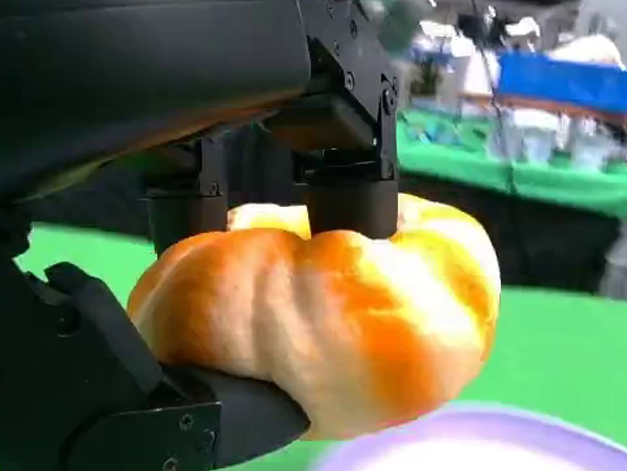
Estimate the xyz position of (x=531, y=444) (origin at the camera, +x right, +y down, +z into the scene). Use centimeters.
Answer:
(10.4, 10.0, 24.1)

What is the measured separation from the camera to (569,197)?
2.490 feet

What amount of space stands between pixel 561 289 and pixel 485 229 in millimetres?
175

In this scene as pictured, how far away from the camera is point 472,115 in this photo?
1.270 meters

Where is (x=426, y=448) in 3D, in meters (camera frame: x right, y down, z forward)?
(0.051, 0.098, 0.233)

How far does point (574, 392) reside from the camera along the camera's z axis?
1.071 ft

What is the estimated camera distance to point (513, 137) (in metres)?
0.784

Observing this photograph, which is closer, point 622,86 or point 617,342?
point 617,342

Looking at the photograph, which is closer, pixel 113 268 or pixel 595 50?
pixel 113 268

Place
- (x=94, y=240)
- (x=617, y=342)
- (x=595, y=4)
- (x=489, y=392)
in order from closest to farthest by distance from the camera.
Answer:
(x=489, y=392) < (x=617, y=342) < (x=94, y=240) < (x=595, y=4)

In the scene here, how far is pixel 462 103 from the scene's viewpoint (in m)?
1.160

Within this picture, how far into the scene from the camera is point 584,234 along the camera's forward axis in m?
0.789

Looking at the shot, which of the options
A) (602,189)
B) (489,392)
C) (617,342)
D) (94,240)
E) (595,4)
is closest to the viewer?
(489,392)

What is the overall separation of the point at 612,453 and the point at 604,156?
70.0 cm

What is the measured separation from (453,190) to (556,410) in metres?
0.487

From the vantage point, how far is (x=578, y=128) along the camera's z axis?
2.739 ft

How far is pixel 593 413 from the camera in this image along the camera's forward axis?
30.6cm

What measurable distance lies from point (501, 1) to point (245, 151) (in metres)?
4.477

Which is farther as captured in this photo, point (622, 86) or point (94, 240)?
point (622, 86)

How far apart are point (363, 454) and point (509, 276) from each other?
0.658 m

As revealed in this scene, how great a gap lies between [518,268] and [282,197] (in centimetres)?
38.8

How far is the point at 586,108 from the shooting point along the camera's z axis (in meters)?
0.825

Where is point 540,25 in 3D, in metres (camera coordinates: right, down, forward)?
(1.995, -1.855, 4.443)
